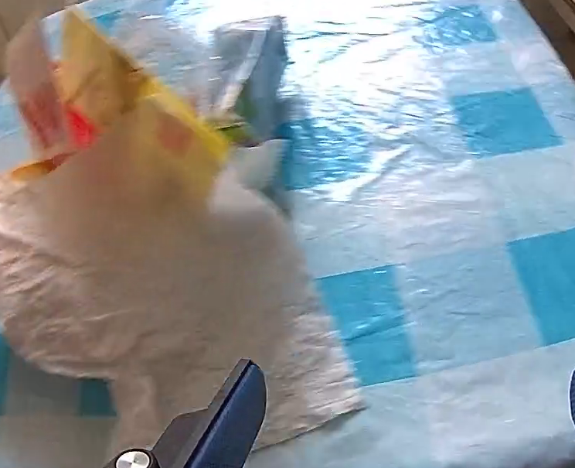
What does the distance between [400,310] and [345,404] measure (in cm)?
4.9

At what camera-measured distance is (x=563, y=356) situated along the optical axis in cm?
16.9

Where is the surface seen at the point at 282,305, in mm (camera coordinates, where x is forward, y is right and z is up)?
(207, -3, -31)

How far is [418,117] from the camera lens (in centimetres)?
26.9

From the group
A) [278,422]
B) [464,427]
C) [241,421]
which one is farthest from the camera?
[278,422]

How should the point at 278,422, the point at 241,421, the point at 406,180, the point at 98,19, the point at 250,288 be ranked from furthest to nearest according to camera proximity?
the point at 98,19, the point at 406,180, the point at 250,288, the point at 278,422, the point at 241,421

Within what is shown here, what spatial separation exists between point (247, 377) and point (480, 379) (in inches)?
4.39

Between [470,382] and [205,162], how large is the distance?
137mm

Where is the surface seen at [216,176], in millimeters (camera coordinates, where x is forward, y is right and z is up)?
(189, -29, 23)

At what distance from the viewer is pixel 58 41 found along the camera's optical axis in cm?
42.9

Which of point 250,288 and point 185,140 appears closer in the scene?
point 185,140

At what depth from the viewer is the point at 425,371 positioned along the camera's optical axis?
184 millimetres

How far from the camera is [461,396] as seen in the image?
0.173 m

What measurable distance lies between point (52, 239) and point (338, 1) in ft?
0.963

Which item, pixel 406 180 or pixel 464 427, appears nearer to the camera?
pixel 464 427

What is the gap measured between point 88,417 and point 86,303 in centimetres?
6.2

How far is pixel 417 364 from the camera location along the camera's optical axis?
18.7 cm

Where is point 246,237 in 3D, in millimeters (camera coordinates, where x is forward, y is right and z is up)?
(208, -18, -1)

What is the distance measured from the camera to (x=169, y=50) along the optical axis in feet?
0.729

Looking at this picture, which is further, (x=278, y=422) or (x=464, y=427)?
(x=278, y=422)

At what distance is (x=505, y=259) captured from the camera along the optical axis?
204 millimetres

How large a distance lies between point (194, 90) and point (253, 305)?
0.109m

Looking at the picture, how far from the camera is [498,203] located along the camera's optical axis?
0.222 m
